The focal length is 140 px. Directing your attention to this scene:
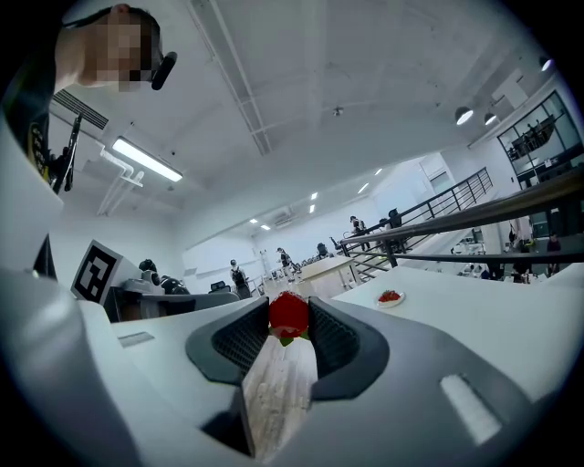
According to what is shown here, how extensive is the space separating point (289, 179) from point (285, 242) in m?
3.924

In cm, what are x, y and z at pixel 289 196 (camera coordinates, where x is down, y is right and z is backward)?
(-71.4, -2.4, -283.9)

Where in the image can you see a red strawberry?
(289, 316)

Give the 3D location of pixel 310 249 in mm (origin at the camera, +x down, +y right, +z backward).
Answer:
(880, 917, -6269)

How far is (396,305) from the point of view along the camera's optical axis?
0.487 meters

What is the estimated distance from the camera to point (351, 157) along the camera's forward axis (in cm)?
274.7

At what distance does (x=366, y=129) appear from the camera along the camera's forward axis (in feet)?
8.733

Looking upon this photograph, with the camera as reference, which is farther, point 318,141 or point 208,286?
point 208,286

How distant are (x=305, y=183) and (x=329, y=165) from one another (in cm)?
70.0

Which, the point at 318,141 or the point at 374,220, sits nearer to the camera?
the point at 318,141

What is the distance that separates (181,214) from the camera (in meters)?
2.911

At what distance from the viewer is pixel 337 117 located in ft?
8.799

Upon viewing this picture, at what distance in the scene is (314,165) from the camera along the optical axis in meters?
2.811

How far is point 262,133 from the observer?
238.8 cm

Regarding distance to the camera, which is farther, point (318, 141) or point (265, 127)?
point (318, 141)

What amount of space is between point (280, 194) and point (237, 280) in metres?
2.730

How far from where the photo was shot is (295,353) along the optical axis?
1.417m

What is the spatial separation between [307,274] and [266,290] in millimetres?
3881
